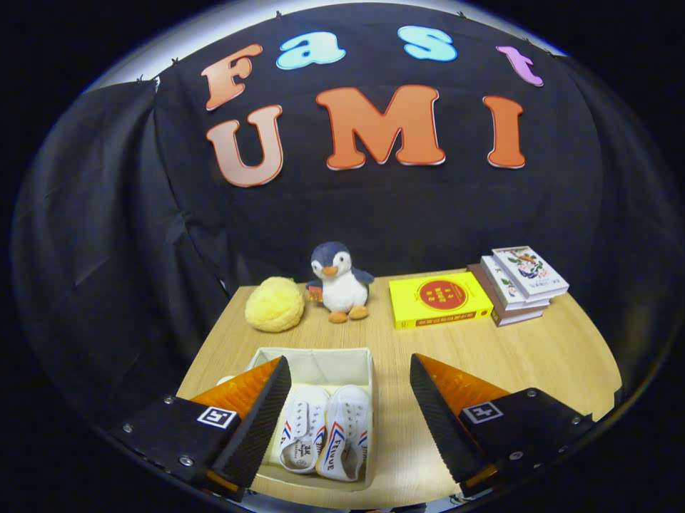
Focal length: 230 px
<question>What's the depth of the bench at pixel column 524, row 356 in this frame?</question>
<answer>About 36.4 cm</answer>
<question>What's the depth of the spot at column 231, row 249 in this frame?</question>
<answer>About 92.2 cm</answer>
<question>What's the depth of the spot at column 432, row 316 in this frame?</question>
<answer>About 51.2 cm</answer>
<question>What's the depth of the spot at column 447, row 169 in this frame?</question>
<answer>About 63.1 cm</answer>
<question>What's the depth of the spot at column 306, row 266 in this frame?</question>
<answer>About 89.9 cm</answer>
